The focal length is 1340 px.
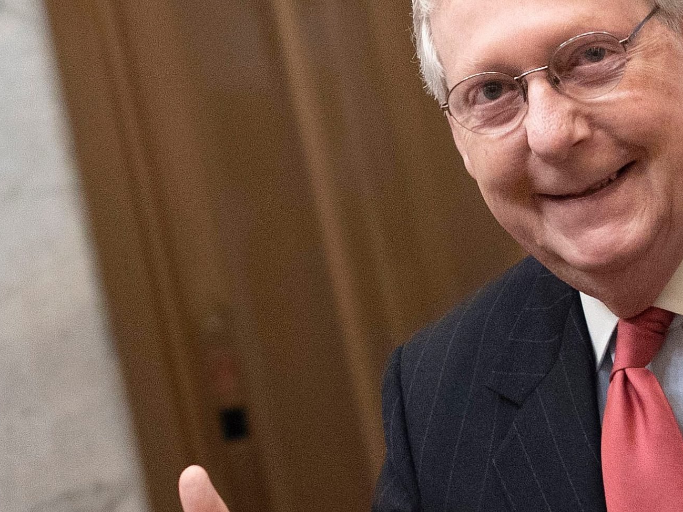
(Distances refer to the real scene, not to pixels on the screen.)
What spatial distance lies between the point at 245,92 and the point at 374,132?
0.31m

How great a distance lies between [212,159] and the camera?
2802 mm

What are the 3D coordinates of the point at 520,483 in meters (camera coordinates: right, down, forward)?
(0.18, 0.23, 1.36)

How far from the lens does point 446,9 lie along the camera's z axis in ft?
4.23

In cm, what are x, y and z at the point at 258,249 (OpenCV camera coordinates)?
(-17, -1, 284)

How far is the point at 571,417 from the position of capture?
1.35 meters

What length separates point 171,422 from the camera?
2596mm

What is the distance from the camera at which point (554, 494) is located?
4.36 ft

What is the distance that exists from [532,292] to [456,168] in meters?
1.58

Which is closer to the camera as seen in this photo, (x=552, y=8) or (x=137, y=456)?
(x=552, y=8)

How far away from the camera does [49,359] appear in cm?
225

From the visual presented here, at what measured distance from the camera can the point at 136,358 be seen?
102 inches

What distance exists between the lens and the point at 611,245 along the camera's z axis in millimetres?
1226

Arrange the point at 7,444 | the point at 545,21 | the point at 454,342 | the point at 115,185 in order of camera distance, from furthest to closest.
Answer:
the point at 115,185 → the point at 7,444 → the point at 454,342 → the point at 545,21

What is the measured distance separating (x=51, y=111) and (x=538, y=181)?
1.24m

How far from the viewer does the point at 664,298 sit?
130cm

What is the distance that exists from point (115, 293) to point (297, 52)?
27.5 inches

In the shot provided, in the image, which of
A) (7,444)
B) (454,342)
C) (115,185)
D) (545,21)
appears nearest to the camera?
(545,21)

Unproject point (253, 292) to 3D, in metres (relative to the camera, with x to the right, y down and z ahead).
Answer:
(-0.19, 0.08, 2.82)

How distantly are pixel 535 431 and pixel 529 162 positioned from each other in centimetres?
29

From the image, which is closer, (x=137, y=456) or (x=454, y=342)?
(x=454, y=342)

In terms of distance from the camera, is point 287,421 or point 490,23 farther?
point 287,421

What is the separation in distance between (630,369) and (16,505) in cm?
126
